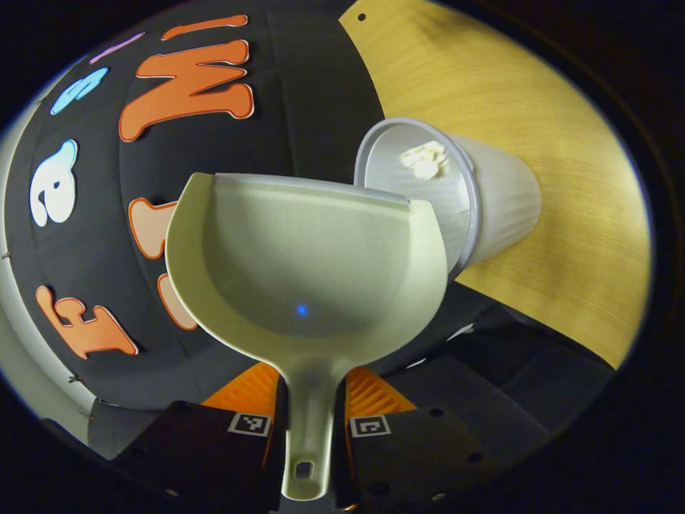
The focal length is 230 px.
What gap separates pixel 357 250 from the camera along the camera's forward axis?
0.537ft

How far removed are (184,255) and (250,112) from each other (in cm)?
33.4

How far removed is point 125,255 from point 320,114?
0.453m

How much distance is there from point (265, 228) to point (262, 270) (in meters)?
0.033

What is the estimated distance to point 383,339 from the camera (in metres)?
0.134

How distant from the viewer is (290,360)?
11.1 cm

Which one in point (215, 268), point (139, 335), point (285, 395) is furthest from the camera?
point (139, 335)

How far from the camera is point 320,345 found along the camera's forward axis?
13.5cm

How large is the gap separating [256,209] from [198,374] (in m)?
0.388

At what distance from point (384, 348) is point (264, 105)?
44.5 centimetres

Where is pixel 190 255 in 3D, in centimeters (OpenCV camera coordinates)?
(-9.9, -0.1, 12.6)

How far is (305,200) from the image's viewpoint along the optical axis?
158 millimetres

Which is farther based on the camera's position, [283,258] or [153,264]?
[153,264]

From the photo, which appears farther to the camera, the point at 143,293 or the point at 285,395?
the point at 143,293

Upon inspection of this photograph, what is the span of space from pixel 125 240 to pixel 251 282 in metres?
0.298

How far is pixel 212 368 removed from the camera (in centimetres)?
31.8

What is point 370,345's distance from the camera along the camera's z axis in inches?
5.14

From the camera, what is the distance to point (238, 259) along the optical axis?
0.144 m

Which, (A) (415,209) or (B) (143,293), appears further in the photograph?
(B) (143,293)

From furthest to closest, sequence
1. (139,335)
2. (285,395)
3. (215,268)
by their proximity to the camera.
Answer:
(139,335), (215,268), (285,395)

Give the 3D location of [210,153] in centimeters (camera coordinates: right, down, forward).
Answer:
(-20.3, -19.1, 28.5)

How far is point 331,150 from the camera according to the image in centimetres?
38.0

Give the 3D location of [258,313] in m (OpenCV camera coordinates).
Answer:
(-0.055, 0.043, 0.141)
